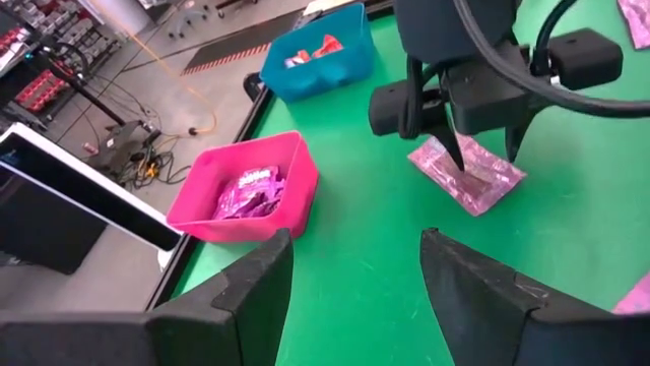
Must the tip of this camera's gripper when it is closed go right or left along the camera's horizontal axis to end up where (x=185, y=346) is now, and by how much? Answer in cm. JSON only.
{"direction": "left", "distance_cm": 2.8}

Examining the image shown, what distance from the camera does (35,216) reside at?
2.090 meters

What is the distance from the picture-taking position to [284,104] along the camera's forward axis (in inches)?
23.34

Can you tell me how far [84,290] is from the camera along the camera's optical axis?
6.762ft

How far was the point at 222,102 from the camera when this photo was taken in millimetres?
2700

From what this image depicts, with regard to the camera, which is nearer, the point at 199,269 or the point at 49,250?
the point at 199,269

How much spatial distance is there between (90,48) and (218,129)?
4.070 metres

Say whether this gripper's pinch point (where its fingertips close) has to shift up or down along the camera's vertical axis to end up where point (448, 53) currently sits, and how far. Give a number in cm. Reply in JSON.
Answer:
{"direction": "up", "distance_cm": 9.5}

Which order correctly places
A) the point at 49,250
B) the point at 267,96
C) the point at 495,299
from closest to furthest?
the point at 495,299
the point at 267,96
the point at 49,250

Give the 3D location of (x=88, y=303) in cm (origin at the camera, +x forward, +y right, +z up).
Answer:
(196.0, -144.1, -70.7)

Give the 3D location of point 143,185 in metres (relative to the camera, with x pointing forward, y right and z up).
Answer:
(2.510, -1.414, 0.004)

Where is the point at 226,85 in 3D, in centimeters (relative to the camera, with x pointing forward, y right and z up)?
(283.9, -87.4, 86.6)

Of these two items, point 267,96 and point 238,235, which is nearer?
point 238,235

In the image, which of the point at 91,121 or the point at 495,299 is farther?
the point at 91,121

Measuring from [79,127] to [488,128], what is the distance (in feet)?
14.369

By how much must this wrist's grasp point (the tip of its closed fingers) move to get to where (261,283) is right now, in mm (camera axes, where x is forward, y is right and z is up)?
(-38, -25, -2)

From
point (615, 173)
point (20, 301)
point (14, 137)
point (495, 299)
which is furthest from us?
point (20, 301)

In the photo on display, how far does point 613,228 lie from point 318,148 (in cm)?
33.9

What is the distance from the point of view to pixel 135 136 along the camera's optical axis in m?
3.090

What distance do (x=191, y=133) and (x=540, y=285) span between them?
2830 millimetres

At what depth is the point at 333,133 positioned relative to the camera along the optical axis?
0.484m

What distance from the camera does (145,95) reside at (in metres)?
3.662

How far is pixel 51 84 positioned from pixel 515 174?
13.489 ft

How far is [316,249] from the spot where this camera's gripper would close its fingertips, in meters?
0.275

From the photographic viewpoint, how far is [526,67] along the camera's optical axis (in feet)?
0.671

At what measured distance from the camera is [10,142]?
114.0 cm

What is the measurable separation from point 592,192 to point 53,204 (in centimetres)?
280.1
